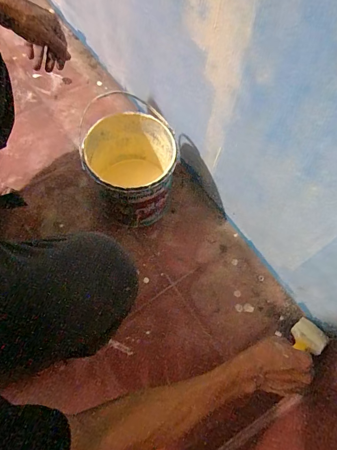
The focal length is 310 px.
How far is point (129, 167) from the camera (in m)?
0.55
